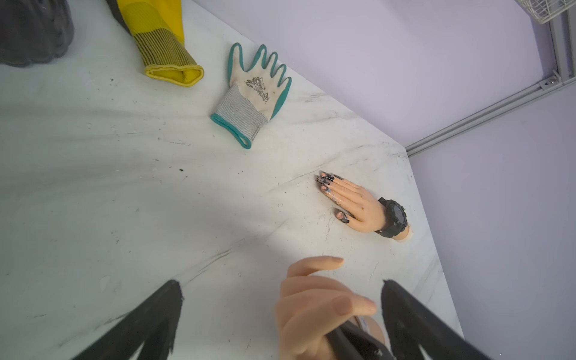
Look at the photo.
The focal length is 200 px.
**In the camera's view, which direction should the gripper travel to get farther from the teal-and-white glove at (255, 98), left or right?**
Right

**Which of the teal-and-white glove at (255, 98) or the yellow glove at (153, 18) would a wiper moving upward from the image's bottom border reach sooner?**
The teal-and-white glove

**If a perception system reported the black watch's side relative to the gripper in the camera view without error, which side would it report, left or right?**
Right

**If you crop this photo from the bottom edge upward, is the black watch the last of the two to be cut away, compared with the teal-and-white glove at (255, 98)?**
No

**If the robot kept only the right half of the image, would the black watch still be visible?**
Yes

**If a robot asked for the item further right, in the camera's view, chose wrongly, which did it take, the teal-and-white glove at (255, 98) or the yellow glove at (153, 18)?**
The yellow glove

